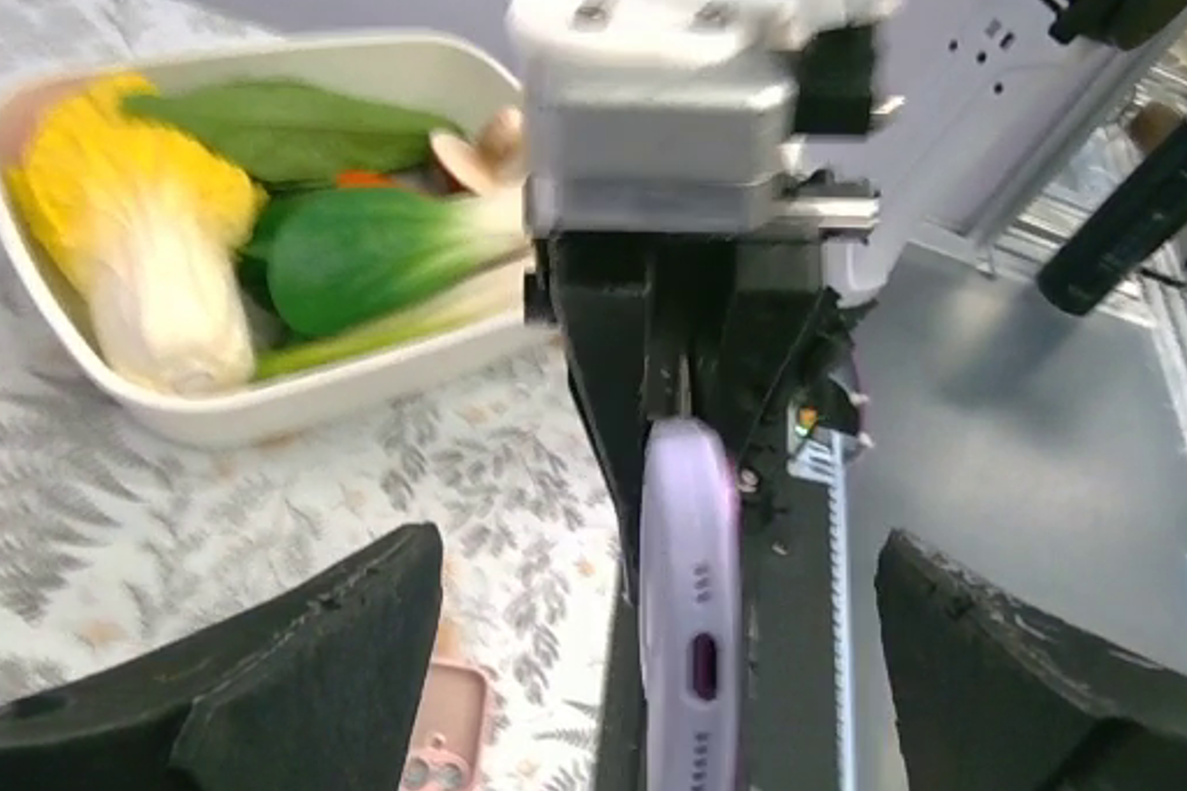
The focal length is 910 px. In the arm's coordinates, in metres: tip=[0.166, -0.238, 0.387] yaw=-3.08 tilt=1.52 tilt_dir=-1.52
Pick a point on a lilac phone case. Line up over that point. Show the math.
Lilac phone case: pixel (689, 506)
Spot straight below the gripper: (650, 548)
Gap right in the picture: about 0.005 m
Gap up in the picture: about 0.007 m
Picture right, in the arm's axes = (cos(yaw), sin(yaw)) = (cos(-3.08), sin(-3.08)) = (-0.998, -0.062)
Picture up, in the arm's axes = (-sin(yaw), cos(yaw)) = (0.062, -0.998)
Move = gap right * picture right + gap up * picture up = 0.005 * (-0.998, -0.062) + 0.007 * (0.062, -0.998) = (-0.005, -0.007) m
Goal = tip + move = (0.166, -0.238) + (-0.005, -0.007) = (0.161, -0.245) m
Distance to move = sqrt((-0.005)^2 + (-0.007)^2) = 0.009 m
Lined up before the move (within 0.02 m)? 0.009 < 0.02, so yes
